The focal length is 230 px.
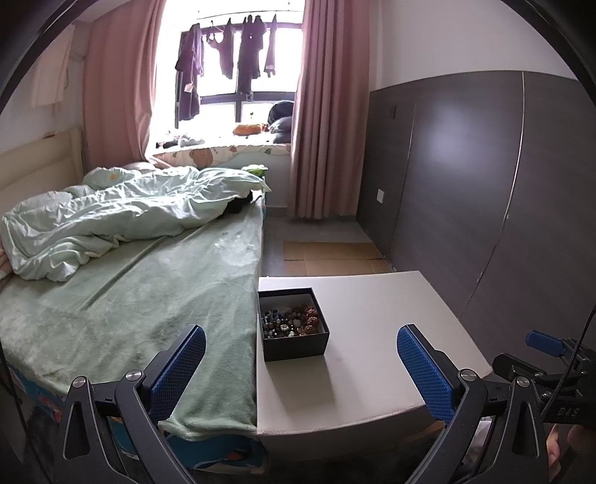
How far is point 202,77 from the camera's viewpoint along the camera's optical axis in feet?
5.743

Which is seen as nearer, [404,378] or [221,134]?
[404,378]

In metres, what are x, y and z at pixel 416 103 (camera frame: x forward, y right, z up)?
(0.927, 0.639, 0.856)

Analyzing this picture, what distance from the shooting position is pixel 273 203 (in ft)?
6.239

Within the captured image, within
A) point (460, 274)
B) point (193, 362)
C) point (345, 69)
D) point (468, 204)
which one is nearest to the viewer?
point (193, 362)

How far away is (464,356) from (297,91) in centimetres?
177.0

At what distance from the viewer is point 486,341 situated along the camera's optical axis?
1.930 feet

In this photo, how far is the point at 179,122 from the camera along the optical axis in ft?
6.967

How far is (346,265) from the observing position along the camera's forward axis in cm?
140.0

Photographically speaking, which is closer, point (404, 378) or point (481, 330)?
point (404, 378)

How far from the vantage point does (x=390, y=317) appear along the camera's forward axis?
43.9 centimetres

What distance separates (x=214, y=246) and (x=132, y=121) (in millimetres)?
1589

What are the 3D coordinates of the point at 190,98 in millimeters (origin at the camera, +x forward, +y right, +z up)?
(1564, -1013, 1488)

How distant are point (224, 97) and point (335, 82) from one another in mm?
1480

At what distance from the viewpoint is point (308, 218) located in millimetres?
1956

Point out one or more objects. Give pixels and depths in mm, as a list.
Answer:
- bed (149, 298): 427 mm

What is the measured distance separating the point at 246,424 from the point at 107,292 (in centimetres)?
46.2

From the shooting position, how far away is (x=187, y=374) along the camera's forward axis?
8.3cm
